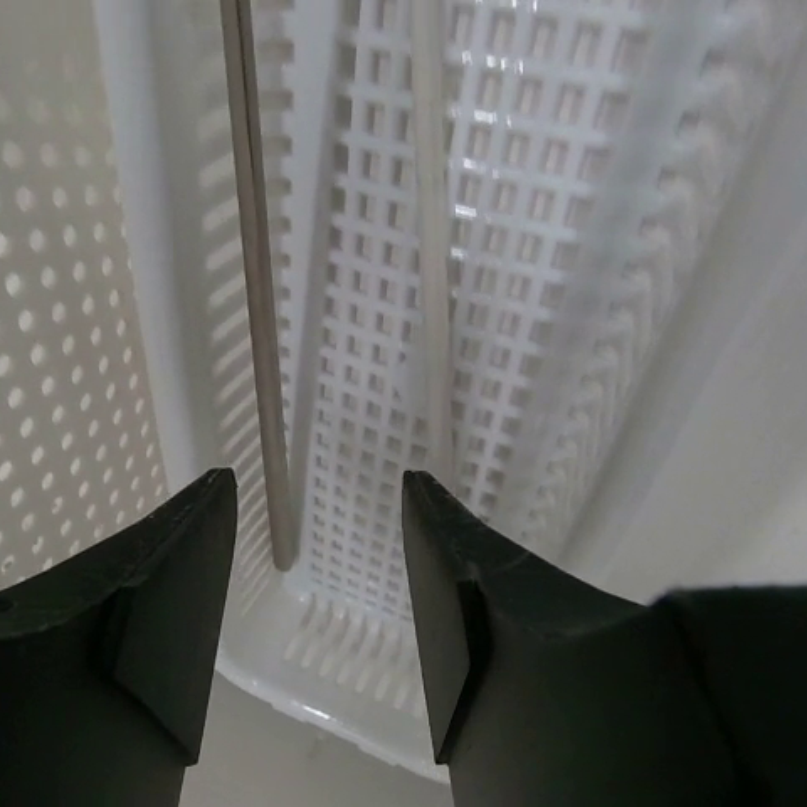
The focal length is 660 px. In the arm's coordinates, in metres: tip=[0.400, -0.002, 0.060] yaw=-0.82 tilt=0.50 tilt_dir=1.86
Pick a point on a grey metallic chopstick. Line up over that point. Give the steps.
Grey metallic chopstick: at (254, 286)
Spot straight below the gripper: (380, 392)
Error right in the image: about -0.031 m
Error up in the image: about 0.029 m
Image right, in the arm's axes = (cos(yaw), sin(yaw)) = (cos(-0.82), sin(-0.82)) = (0.682, -0.731)
Image up, in the arm's axes = (-sin(yaw), cos(yaw)) = (0.731, 0.682)
Move = error right * image right + error up * image up = -0.031 * (0.682, -0.731) + 0.029 * (0.731, 0.682) = (0.000, 0.042) m
Target = tip + move = (0.400, -0.002) + (0.000, 0.042) = (0.400, 0.040) m
Length of the move = sqrt(0.000^2 + 0.042^2) = 0.042 m
Lined up to begin with (within 0.02 m)? 0.042 >= 0.02, so no
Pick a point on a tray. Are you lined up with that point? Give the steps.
Tray: at (538, 320)
Spot straight below the gripper: (380, 392)
Error right in the image: about 0.036 m
Error up in the image: about 0.031 m
Image right, in the arm's axes = (cos(yaw), sin(yaw)) = (cos(-0.82), sin(-0.82)) = (0.682, -0.731)
Image up, in the arm's axes = (-sin(yaw), cos(yaw)) = (0.731, 0.682)
Move = error right * image right + error up * image up = 0.036 * (0.682, -0.731) + 0.031 * (0.731, 0.682) = (0.047, -0.005) m
Target = tip + move = (0.400, -0.002) + (0.047, -0.005) = (0.447, -0.007) m
Length of the move = sqrt(0.047^2 + (-0.005)^2) = 0.047 m
Lined up (within 0.02 m)? 0.047 >= 0.02, so no
